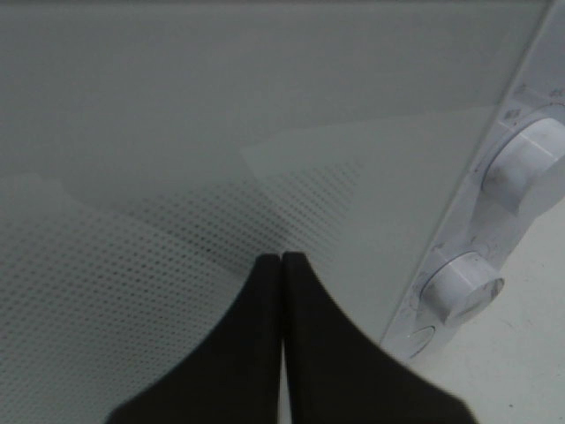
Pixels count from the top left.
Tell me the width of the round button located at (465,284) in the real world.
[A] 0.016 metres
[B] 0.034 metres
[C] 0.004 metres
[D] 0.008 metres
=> [B] 0.034 metres
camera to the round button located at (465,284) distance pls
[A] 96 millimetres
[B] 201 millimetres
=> [B] 201 millimetres
